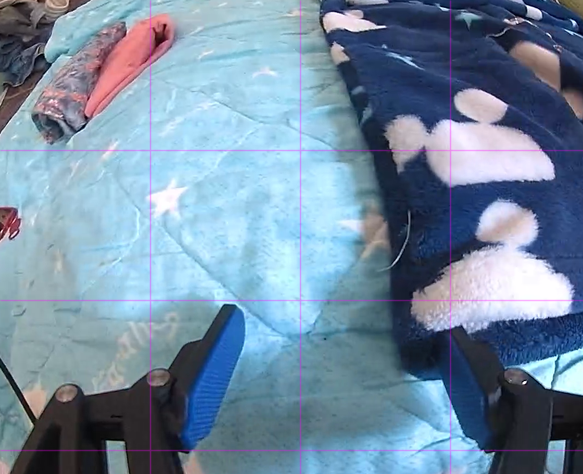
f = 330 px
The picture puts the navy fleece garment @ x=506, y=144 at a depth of 13.4cm.
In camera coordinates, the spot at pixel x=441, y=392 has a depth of 10.0cm.
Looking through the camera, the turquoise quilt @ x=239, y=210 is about 15.9cm away.
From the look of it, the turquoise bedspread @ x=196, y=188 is 17.5cm from the camera.
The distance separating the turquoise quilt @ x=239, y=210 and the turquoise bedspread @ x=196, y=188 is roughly 3.3cm.
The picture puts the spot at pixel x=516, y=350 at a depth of 9.4cm.
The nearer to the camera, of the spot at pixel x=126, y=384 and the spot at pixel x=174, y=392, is the spot at pixel x=174, y=392.
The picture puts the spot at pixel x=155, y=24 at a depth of 36.6cm.
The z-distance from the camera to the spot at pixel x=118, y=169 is 21.6cm.
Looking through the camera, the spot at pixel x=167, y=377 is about 7.9cm away.
